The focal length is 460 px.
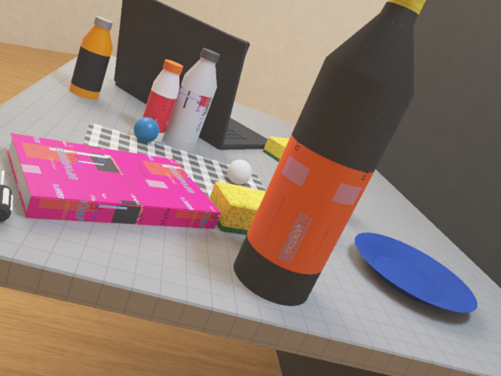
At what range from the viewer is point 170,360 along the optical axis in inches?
51.12

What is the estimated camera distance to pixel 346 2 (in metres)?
3.874

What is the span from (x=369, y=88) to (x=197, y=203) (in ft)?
0.814

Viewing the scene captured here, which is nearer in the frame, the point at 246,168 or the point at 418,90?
the point at 246,168

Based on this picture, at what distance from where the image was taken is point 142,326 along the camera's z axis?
54.36 inches

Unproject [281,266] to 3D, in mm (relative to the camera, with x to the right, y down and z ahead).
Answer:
(30, 76, 443)

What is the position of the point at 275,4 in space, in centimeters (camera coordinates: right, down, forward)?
(22.5, -167.3, 417.3)

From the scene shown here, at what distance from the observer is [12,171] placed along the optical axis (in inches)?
19.13

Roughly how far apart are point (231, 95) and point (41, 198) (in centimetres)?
44.8

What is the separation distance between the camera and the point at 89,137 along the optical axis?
2.168 ft

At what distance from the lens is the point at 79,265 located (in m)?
0.390

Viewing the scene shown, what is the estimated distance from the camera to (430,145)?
3.516 feet

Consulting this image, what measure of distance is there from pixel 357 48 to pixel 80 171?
31.3 centimetres

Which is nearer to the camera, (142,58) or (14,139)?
(14,139)

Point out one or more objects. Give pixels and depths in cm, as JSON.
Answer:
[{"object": "ball", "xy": [239, 171], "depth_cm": 70.1}]

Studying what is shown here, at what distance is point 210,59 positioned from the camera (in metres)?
0.730

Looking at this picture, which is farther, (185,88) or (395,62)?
(185,88)

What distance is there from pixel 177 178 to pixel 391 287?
31.3 centimetres
